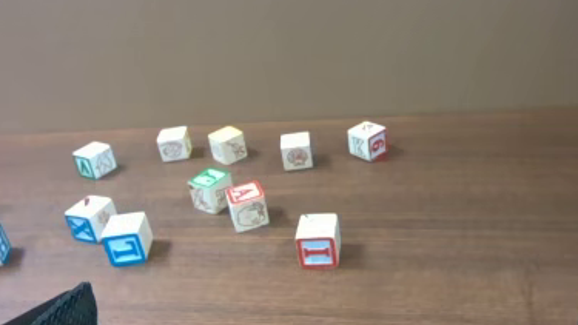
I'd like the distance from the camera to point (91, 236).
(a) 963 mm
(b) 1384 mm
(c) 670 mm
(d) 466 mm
(d)
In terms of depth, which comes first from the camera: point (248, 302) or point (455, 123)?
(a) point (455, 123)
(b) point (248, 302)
(b)
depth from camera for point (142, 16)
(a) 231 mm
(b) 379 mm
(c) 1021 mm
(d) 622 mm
(d)
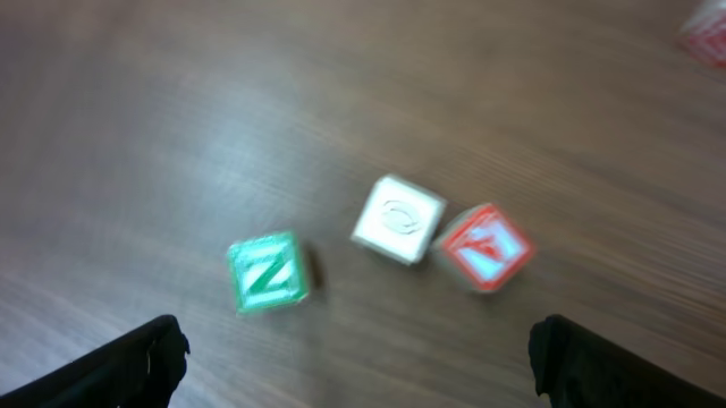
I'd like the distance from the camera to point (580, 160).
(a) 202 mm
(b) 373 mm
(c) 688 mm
(a)
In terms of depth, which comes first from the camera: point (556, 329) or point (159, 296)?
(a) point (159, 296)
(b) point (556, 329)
(b)
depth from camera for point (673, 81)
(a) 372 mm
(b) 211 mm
(b)
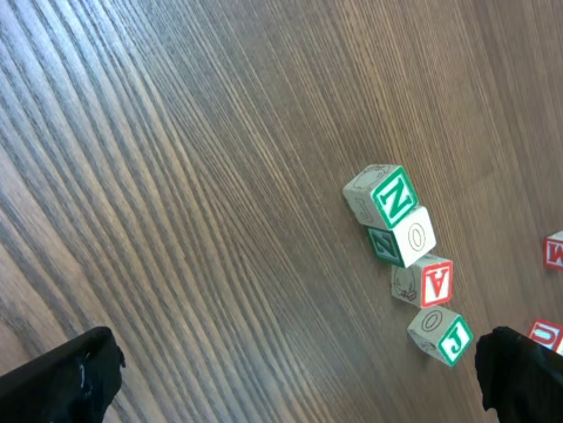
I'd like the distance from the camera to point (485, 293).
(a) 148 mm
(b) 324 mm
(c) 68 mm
(b)
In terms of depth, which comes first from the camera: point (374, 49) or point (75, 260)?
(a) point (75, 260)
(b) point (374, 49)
(a)
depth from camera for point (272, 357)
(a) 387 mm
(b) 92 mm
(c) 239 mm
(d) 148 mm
(c)
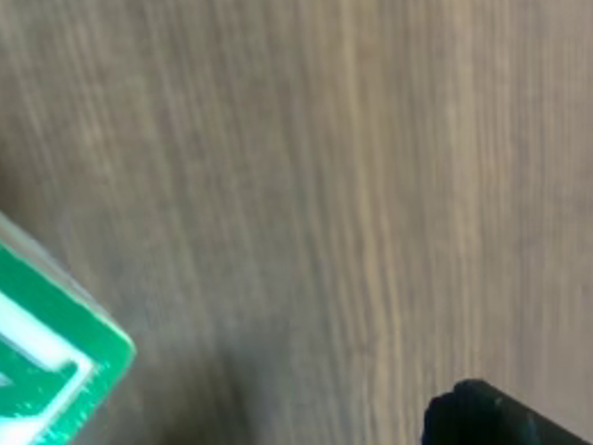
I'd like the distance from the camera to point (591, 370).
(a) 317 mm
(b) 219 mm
(b)
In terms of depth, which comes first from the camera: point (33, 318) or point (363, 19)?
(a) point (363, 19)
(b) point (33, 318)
(b)
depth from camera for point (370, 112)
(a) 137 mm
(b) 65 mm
(a)
